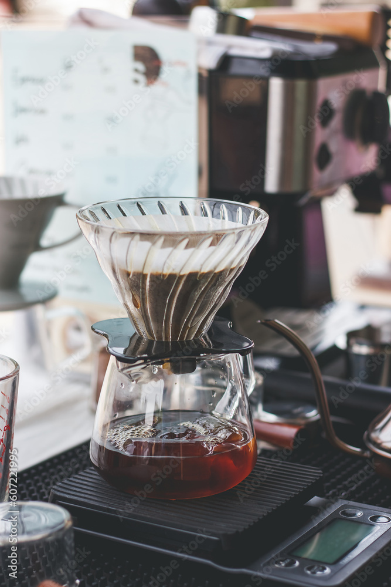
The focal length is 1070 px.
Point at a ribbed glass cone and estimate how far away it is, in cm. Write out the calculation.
Position in the image: (172, 257)
Opposite edges: (97, 257), (246, 257)
Apparent size = 246 - 97 = 149 px
Actual size ~ 8.6 cm
Distance from the camera = focal length * actual size / apparent size = 1070 * 8.6 / 149 = 61.8 cm
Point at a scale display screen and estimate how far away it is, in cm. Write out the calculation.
Position in the image: (333, 541)
Opposite edges: (291, 554), (374, 526)
Apparent size = sqrt((374 - 291)**2 + (554 - 526)**2) = 88 px
Actual size ~ 5.0 cm
Distance from the camera = focal length * actual size / apparent size = 1070 * 5.0 / 88 = 60.8 cm
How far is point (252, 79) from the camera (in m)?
0.85
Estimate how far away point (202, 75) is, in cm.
87.9
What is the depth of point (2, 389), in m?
0.63
